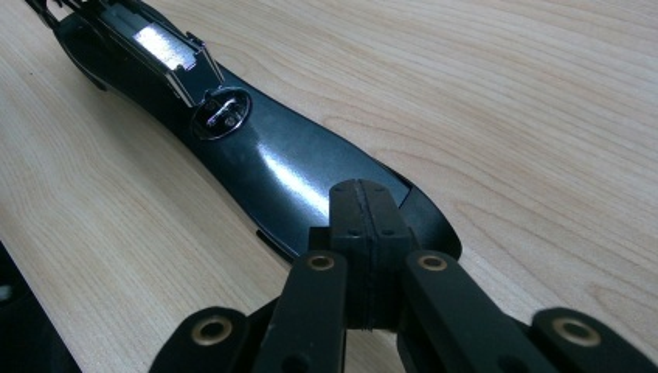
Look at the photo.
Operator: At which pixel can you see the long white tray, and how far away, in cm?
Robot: not visible
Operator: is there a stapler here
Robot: yes
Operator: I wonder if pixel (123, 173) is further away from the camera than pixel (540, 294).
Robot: yes
